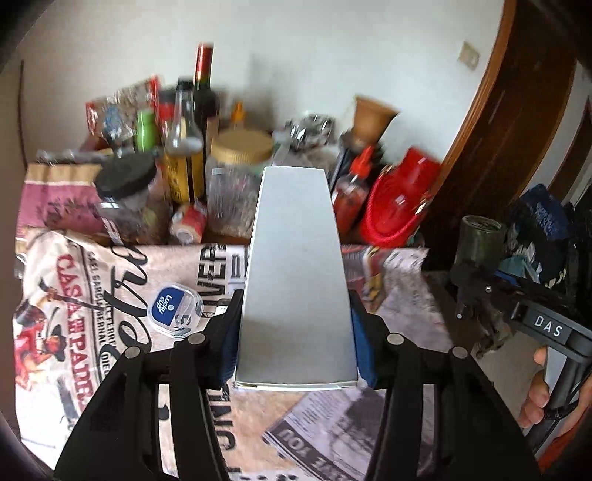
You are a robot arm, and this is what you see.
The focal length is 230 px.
The green bottle doesn't move. Which way, right or left, does the flat grey-white cardboard box near <296, 273> need to travel in the image to reach it?
[1] right [2] left
-> 2
To put the green bottle at the flat grey-white cardboard box near <296, 273>, which way in the frame must it move? Choose up or down.
[1] up [2] down
-> 2
In this photo, with respect to the flat grey-white cardboard box near <296, 273>, does the blue label appear left or right?
[1] left [2] right
-> 1
